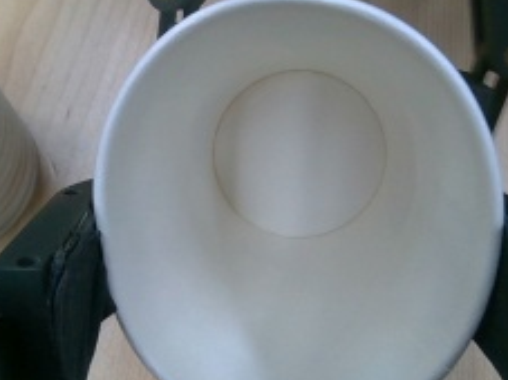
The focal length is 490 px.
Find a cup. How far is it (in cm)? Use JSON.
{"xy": [300, 215], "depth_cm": 14.2}
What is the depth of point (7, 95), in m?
0.212
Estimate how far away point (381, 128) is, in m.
0.123
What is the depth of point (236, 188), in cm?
14.2
